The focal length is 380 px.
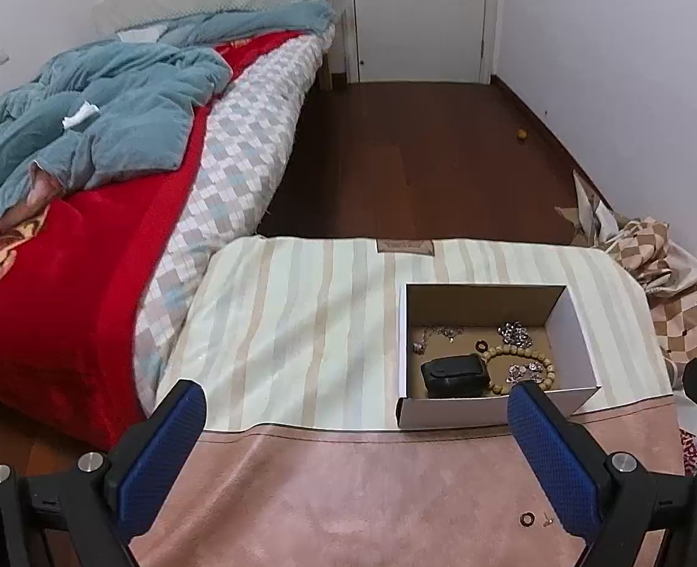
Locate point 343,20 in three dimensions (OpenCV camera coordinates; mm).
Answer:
(-35, -1547, 1813)

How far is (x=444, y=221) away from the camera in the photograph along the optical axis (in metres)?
1.204

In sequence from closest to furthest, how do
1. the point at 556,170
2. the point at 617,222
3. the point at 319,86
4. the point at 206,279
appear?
the point at 206,279 < the point at 617,222 < the point at 556,170 < the point at 319,86

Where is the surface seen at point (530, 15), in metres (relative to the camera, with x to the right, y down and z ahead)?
(0.914, -1.345, 1.362)

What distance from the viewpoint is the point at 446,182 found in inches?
53.12

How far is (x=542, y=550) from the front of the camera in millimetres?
235

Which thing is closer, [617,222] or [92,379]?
[92,379]

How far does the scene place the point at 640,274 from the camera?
64.7 centimetres

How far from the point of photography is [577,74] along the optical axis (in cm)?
113.5

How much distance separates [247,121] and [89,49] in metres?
0.780

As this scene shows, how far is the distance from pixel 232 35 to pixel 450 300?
1.683 m

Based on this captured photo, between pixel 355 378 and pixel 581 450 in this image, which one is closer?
pixel 581 450

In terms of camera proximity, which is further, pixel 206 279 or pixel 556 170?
pixel 556 170

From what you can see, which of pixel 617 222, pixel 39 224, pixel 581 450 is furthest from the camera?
pixel 617 222

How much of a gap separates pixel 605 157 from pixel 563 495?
4.744 ft

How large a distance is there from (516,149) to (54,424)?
6.163 feet

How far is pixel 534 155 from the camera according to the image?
1481 mm

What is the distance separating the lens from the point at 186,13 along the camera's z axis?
1.606 metres

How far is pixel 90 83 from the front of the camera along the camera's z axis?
72.7 cm

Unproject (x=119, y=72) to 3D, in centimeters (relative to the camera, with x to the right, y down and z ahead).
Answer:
(-62.8, -56.6, 75.7)

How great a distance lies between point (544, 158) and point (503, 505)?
159.7 centimetres

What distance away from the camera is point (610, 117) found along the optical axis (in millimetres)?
993

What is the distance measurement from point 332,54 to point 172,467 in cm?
239.6
